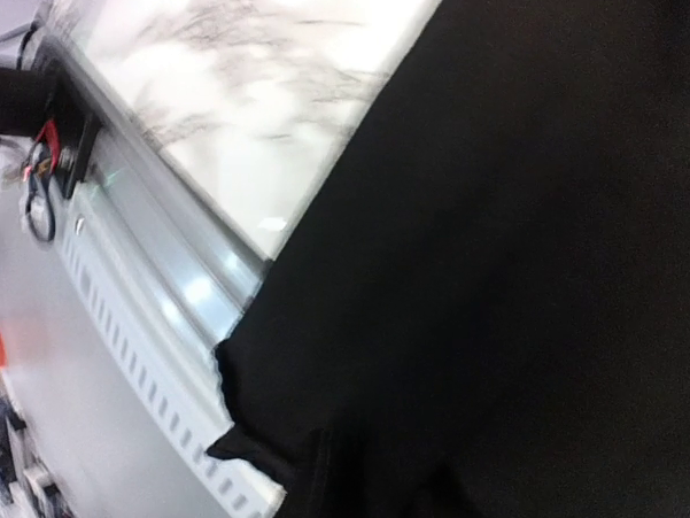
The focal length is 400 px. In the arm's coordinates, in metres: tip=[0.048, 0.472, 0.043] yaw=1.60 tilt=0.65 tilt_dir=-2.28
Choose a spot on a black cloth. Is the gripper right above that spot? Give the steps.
Black cloth: pixel (481, 335)
Going straight down, the gripper lands at: (402, 399)
Offset right in the image ≈ 0.025 m
Offset up in the image ≈ 0.024 m
Image right, in the arm's axes = (cos(yaw), sin(yaw)) = (cos(1.60), sin(1.60)) = (-0.029, 1.000)
Image up, in the arm's axes = (-sin(yaw), cos(yaw)) = (-1.000, -0.029)
Move = offset right × image right + offset up × image up = 0.025 × (-0.029, 1.000) + 0.024 × (-1.000, -0.029) = (-0.025, 0.024) m
New position = tip + move = (0.048, 0.472) + (-0.025, 0.024) = (0.023, 0.496) m
Length of the move = √((-0.025)² + 0.024²) = 0.035 m
Lined up (within 0.02 m)? 0.035 ≥ 0.02, so no
